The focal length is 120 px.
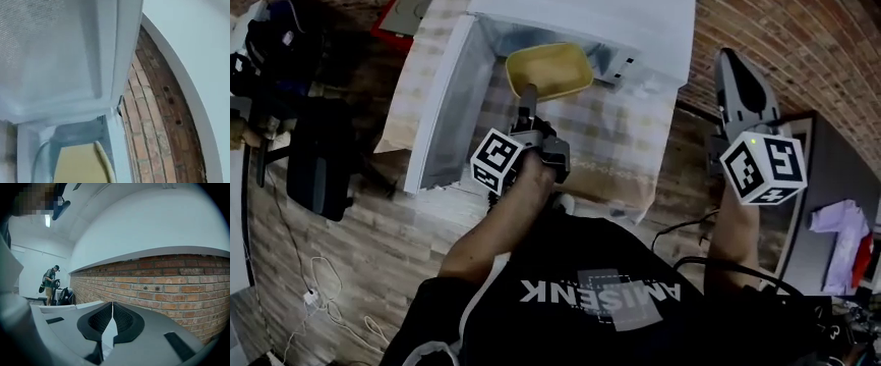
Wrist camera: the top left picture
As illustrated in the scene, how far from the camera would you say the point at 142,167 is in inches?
19.14

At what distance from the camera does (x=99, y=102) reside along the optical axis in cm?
22.8

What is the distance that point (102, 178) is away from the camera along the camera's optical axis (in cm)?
6.9

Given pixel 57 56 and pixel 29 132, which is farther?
pixel 29 132

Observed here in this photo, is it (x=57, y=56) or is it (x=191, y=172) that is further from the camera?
(x=191, y=172)

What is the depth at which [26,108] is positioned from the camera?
0.605 ft

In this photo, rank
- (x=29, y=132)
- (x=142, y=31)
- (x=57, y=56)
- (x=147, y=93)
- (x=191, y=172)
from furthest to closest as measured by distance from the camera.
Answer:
(x=142, y=31)
(x=147, y=93)
(x=191, y=172)
(x=29, y=132)
(x=57, y=56)

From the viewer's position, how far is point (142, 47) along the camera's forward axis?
3.062 ft

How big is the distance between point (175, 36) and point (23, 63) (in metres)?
0.890

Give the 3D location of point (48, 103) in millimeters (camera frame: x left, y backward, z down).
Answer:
(114, -195, 16)

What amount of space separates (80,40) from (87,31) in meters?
0.013

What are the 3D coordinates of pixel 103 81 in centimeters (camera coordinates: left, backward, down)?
(1.7, -18.8, -1.5)

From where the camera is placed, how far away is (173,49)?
71.6 cm

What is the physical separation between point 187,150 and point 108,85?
591 mm

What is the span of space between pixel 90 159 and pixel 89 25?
0.124 meters

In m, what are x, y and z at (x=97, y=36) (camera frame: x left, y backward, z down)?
(0.016, -0.134, -0.058)

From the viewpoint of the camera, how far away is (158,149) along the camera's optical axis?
54.2 centimetres

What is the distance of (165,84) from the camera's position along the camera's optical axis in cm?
76.3

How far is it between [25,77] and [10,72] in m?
0.021

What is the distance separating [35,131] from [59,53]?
216 millimetres

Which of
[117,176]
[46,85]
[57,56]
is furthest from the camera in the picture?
[117,176]

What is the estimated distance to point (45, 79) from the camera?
0.157 meters

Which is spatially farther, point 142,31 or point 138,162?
point 142,31
